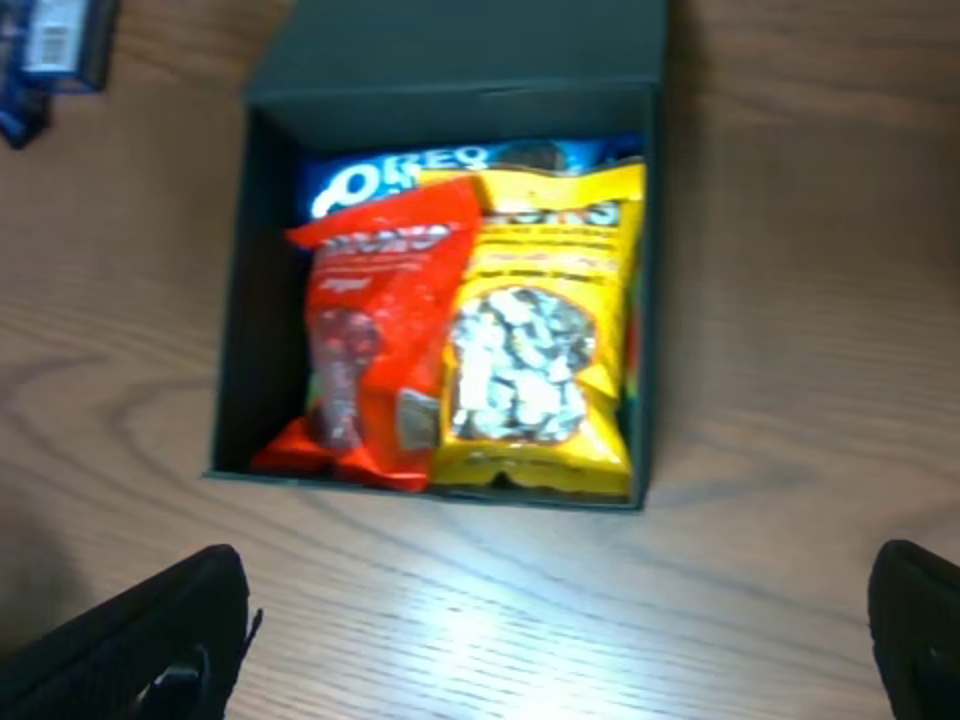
For the yellow packet near (535, 349) versus the blue packet near (347, 181), the item nearer the tool tip is the yellow packet.
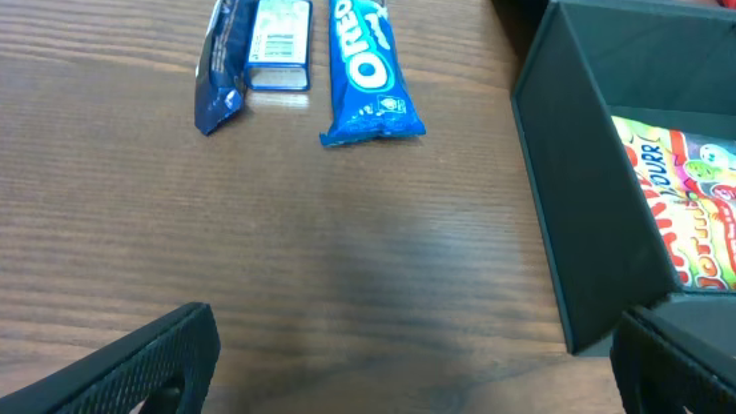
For the Oreo packet near (220, 87) versus the barcode, the item nearer the tool tip is the Oreo packet.
